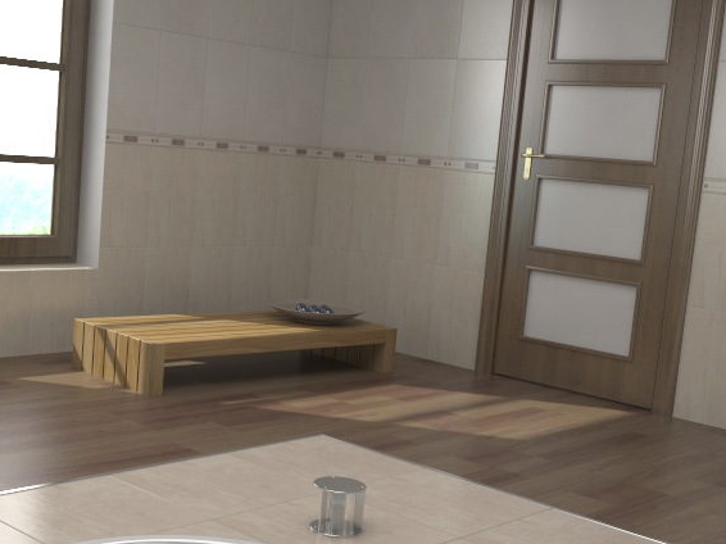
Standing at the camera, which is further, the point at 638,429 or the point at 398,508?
the point at 638,429

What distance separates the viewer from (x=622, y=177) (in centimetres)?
534

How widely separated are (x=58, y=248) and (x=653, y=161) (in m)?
2.82

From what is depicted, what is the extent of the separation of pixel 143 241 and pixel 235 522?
271 cm

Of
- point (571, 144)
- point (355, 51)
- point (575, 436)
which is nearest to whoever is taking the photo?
point (575, 436)

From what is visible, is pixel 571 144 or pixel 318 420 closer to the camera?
pixel 318 420

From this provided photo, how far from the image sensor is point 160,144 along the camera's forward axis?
5656mm

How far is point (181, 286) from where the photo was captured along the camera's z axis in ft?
19.3

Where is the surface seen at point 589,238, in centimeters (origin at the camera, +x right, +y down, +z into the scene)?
(107, -16, 548)

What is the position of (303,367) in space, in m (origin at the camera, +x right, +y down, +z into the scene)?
(-0.29, 0.47, 5.54)

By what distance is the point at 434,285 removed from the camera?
604cm

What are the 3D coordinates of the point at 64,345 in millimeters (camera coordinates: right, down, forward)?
(-1430, 354, 5368)

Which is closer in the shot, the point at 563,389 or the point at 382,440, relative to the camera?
the point at 382,440

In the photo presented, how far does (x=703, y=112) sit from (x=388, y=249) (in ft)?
6.12

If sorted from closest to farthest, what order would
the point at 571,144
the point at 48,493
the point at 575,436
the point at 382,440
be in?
1. the point at 48,493
2. the point at 382,440
3. the point at 575,436
4. the point at 571,144

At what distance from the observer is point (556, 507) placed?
11.9 feet

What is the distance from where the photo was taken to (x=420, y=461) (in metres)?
4.03

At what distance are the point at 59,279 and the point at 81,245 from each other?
301 mm

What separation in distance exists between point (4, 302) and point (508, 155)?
253 cm

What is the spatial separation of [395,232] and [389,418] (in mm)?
1763

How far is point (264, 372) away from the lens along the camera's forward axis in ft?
17.5

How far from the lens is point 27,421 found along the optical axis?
4048 mm

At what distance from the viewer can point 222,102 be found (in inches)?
234
